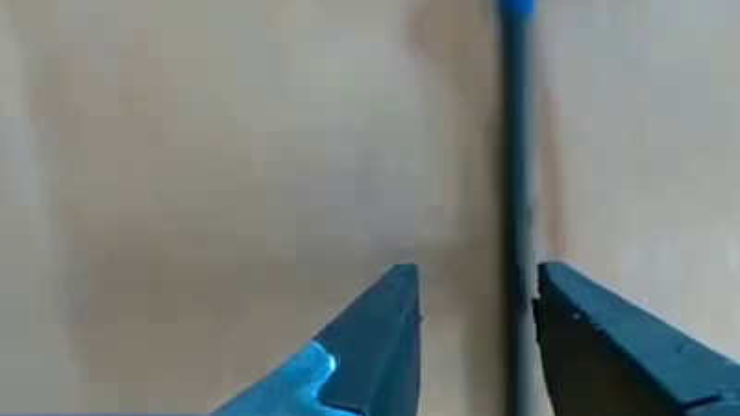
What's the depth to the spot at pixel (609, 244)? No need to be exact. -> 5 inches
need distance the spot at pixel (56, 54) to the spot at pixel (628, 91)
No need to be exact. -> 4 inches
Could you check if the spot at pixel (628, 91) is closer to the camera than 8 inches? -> Yes
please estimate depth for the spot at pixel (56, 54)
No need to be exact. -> 4 inches
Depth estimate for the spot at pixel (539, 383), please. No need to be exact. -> 5 inches
